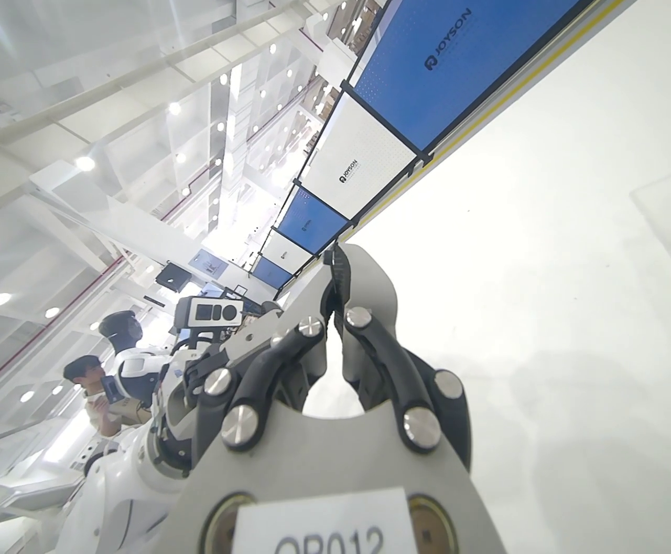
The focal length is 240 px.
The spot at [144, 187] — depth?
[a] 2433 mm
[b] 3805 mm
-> [b]
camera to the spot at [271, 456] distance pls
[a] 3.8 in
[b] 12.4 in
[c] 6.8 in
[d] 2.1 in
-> [d]
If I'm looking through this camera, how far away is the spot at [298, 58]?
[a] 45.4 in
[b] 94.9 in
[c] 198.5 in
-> [c]
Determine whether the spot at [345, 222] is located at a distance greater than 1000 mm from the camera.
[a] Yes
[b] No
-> [a]
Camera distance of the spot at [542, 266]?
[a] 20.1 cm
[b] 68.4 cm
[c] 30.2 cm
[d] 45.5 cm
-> [a]
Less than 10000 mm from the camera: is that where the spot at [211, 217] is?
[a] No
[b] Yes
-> [b]
